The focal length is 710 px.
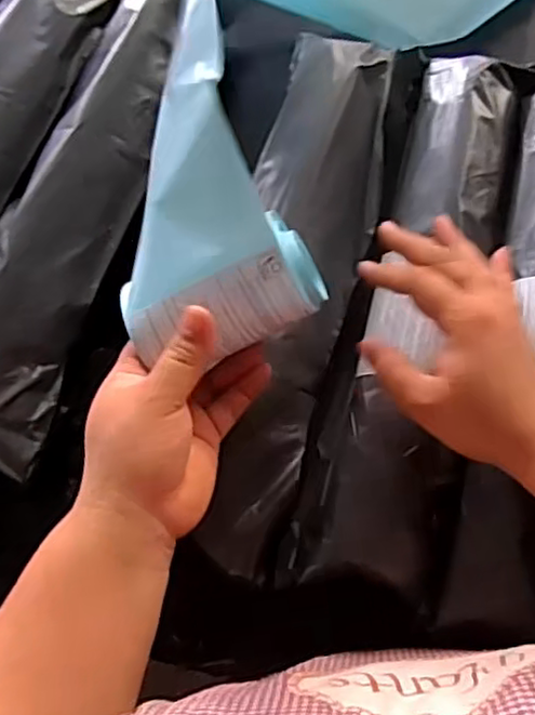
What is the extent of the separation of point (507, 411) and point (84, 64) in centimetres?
44.6

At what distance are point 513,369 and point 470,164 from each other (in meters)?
0.208

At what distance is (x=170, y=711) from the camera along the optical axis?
285 millimetres

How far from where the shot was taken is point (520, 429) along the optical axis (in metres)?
0.364

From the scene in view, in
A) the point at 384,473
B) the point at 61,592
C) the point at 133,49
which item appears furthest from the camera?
the point at 133,49

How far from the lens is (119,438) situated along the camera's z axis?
14.40 inches

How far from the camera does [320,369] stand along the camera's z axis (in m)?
0.523

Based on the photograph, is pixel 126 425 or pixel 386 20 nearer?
pixel 126 425

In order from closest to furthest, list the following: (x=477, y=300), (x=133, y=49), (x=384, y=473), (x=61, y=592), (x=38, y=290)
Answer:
(x=61, y=592) → (x=477, y=300) → (x=384, y=473) → (x=38, y=290) → (x=133, y=49)

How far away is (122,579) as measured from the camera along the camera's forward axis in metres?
0.357

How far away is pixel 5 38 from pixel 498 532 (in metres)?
0.531

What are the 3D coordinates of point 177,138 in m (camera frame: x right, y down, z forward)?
(-0.052, -0.130, 0.430)

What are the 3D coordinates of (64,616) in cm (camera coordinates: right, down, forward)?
(-9.4, 12.1, 34.1)

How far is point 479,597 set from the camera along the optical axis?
1.393ft

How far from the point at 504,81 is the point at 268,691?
462 millimetres

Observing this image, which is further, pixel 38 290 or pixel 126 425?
pixel 38 290

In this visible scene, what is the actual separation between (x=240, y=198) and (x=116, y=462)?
15.5cm

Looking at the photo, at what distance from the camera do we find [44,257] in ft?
1.726

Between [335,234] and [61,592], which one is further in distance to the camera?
[335,234]

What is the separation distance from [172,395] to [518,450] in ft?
0.609

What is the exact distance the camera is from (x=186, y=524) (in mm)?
391

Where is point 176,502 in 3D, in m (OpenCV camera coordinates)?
(-0.048, 0.078, 0.384)

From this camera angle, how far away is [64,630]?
339 mm
